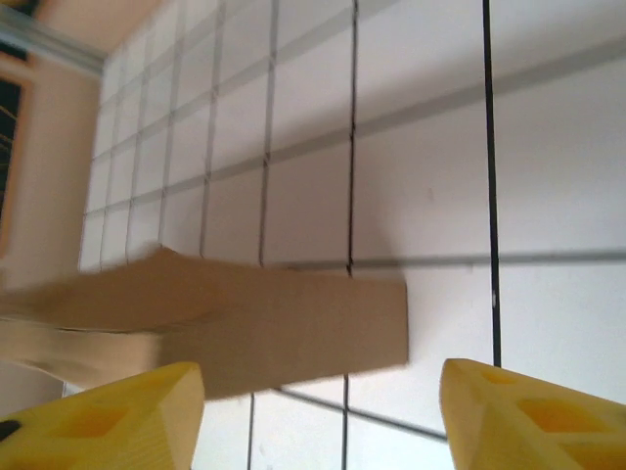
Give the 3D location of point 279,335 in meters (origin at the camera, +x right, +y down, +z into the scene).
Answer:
(-0.014, 0.041, 0.164)

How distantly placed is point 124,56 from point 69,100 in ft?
0.57

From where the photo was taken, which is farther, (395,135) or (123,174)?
(123,174)

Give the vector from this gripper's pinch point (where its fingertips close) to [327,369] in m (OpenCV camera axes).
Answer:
(0.005, 0.028, 0.092)

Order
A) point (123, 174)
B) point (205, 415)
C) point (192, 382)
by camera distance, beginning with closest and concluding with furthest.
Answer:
point (192, 382) < point (205, 415) < point (123, 174)

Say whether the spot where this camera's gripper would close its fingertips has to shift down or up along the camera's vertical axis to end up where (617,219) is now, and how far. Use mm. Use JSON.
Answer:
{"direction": "up", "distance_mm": 43}

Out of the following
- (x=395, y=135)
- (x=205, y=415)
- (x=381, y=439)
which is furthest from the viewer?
(x=205, y=415)

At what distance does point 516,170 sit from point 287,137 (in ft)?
0.65

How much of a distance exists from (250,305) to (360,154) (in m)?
0.17

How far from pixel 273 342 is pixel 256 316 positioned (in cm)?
1.4

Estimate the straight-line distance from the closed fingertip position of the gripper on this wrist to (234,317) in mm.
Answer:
63

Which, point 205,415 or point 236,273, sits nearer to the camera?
point 236,273

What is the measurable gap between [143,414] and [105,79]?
0.82 metres

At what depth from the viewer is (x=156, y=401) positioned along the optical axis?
7.0 cm

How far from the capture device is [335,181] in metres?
0.30

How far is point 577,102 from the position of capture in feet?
0.64

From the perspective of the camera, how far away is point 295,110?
0.34 m

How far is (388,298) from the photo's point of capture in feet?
0.75

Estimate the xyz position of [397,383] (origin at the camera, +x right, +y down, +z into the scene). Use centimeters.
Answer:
(5.3, 9.0, 24.0)

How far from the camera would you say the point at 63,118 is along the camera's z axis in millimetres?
733

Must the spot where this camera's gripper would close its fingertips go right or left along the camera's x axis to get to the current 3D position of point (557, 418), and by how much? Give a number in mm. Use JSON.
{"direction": "right", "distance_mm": 43}

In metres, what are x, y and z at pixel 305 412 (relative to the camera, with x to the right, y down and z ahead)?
(-0.005, 0.130, 0.288)

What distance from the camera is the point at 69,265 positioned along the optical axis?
71.2 centimetres

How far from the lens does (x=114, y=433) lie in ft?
0.20

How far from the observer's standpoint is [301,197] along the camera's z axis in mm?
320

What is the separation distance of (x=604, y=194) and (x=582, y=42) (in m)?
0.08

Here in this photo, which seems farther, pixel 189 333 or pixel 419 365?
pixel 419 365
